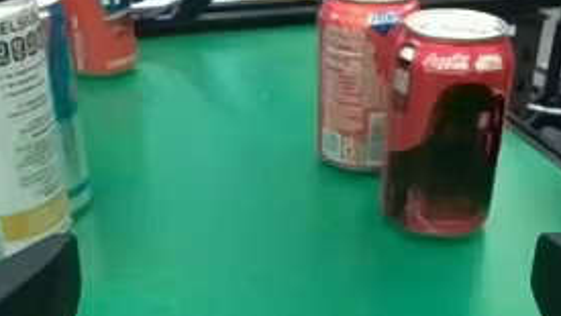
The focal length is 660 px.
(1) In image coordinates where y increases downward, which object has the bigger y value: the blue can seen at (62, 31) or the red can seen at (451, 82)?
[a] the red can
[b] the blue can
Solution: a
(2) For the blue can seen at (62, 31) to be kept by the crop, which half of the frame should be trimmed off, left or right?
[a] right
[b] left
Solution: a
(3) If I add a logo on one half, which half keeps it off the blue can seen at (62, 31), right or left?
[a] left
[b] right
Solution: b
(4) Which has less clearance from the photo's top edge, the red can seen at (451, 82) or the blue can seen at (62, 31)?
[a] the blue can
[b] the red can
Solution: a
